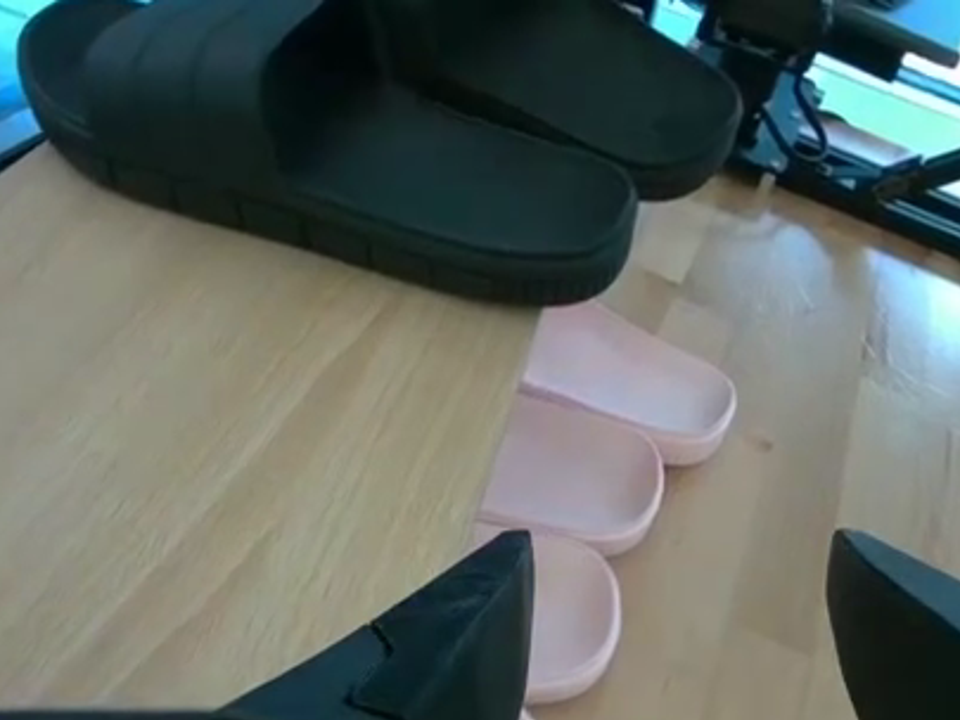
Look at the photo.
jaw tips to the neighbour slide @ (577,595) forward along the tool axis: 0.215 m
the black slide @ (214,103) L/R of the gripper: left
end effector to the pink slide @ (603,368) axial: 0.348 m
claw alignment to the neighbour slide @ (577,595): 0.018 m to the left, 0.137 m down
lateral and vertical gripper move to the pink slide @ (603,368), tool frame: 0.005 m to the left, 0.063 m down
